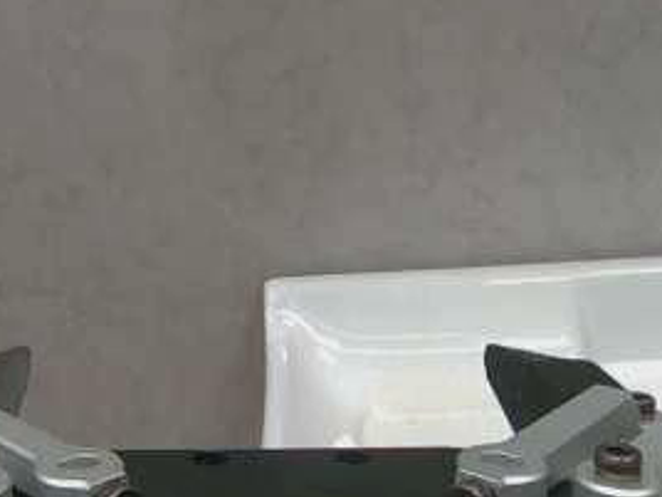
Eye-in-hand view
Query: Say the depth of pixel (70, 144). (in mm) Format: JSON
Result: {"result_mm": 677}
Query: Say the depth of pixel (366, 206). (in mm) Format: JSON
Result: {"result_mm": 704}
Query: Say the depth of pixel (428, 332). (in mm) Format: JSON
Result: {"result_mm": 692}
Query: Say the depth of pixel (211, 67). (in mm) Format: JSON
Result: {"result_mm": 666}
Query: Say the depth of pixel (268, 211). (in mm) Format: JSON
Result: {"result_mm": 701}
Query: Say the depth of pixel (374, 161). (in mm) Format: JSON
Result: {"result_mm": 694}
